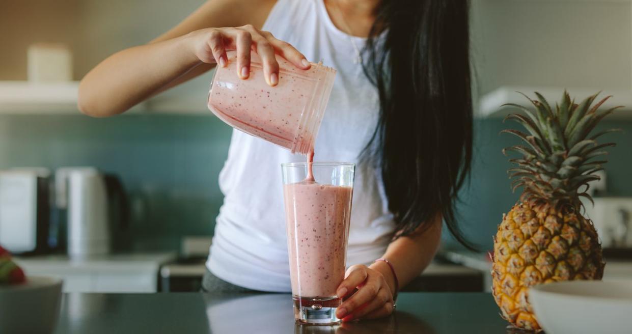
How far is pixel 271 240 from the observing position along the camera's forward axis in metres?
1.23

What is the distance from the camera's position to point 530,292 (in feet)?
2.03

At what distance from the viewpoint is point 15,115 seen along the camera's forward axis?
317 cm

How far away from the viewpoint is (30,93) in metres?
2.73

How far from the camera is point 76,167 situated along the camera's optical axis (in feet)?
10.4

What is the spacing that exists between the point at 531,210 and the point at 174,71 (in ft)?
2.06

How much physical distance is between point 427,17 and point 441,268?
1.44 meters

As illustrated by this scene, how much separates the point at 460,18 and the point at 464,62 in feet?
0.33

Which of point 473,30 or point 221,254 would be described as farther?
point 473,30

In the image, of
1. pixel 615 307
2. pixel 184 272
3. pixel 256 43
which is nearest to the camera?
pixel 615 307

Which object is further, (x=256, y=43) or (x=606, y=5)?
(x=606, y=5)

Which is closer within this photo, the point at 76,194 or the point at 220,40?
the point at 220,40

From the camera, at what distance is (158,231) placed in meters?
3.15

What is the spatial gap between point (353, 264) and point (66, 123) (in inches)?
96.7

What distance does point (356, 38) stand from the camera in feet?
4.33

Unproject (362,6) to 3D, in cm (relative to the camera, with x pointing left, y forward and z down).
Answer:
(-11, 136, -38)

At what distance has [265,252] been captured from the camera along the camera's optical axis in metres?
1.23

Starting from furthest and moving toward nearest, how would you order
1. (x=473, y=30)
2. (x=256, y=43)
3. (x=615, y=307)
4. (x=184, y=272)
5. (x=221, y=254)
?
(x=473, y=30), (x=184, y=272), (x=221, y=254), (x=256, y=43), (x=615, y=307)

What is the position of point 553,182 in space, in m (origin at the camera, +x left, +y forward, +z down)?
(-0.32, 0.77, 0.02)

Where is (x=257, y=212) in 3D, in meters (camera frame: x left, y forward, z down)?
(0.13, 1.26, 0.10)

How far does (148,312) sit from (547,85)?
283cm

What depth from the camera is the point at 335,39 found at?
1.32m

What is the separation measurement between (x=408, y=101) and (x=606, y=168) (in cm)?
233
